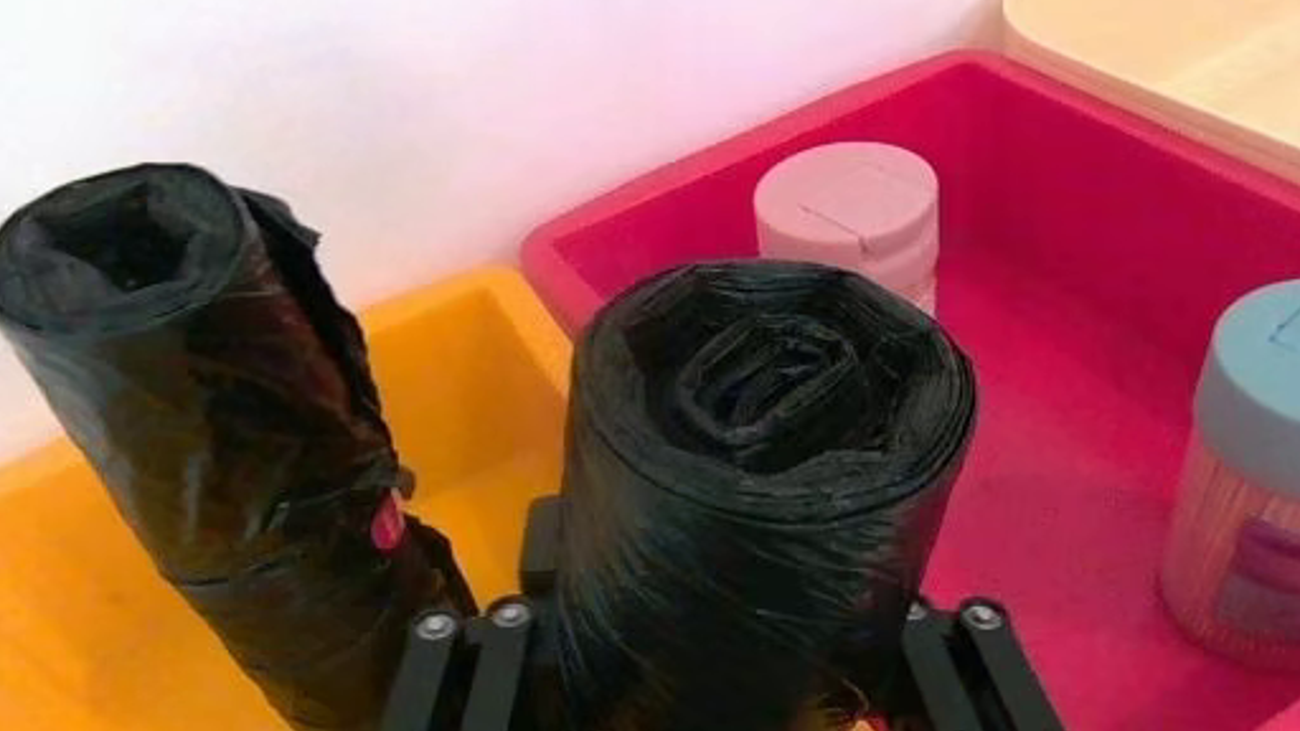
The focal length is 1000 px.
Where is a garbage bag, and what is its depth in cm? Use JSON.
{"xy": [171, 313], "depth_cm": 14.2}
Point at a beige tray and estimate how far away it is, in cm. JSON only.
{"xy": [1293, 13], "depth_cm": 47.4}
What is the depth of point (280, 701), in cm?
22.0
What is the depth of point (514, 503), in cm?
31.9
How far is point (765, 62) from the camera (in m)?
0.340
